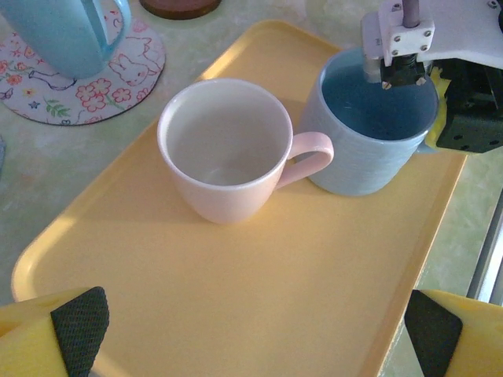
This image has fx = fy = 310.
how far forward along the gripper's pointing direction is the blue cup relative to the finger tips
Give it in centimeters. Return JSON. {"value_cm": 21.2}
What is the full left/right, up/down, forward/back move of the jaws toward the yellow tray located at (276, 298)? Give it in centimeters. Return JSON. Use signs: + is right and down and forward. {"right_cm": 1.6, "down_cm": 12.3, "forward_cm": 10.2}
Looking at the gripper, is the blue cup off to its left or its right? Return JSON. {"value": "right"}
